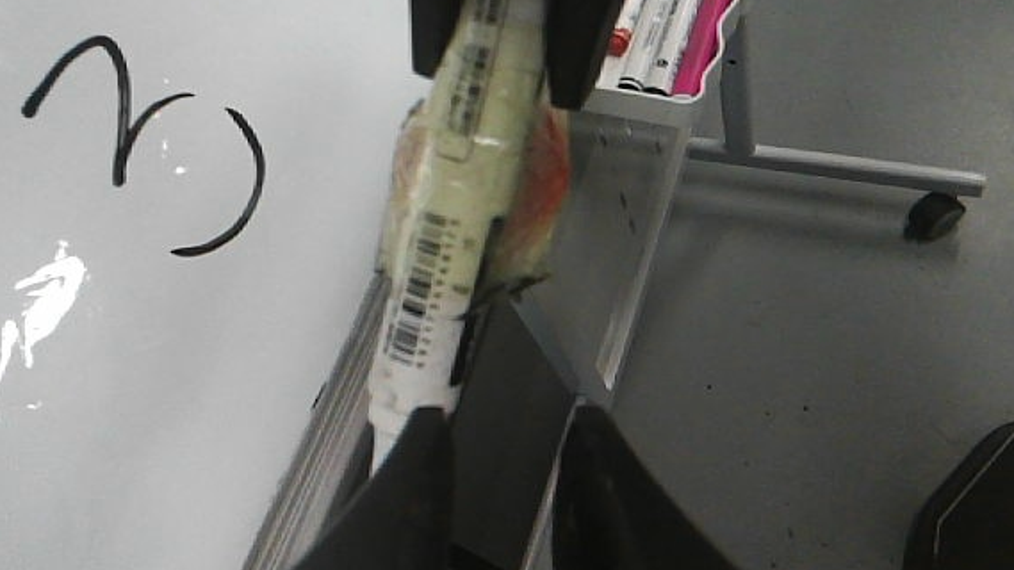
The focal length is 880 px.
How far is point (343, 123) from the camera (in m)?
0.303
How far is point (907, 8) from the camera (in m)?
1.291
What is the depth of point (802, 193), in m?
1.198
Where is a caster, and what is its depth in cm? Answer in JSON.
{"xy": [934, 216], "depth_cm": 109.6}
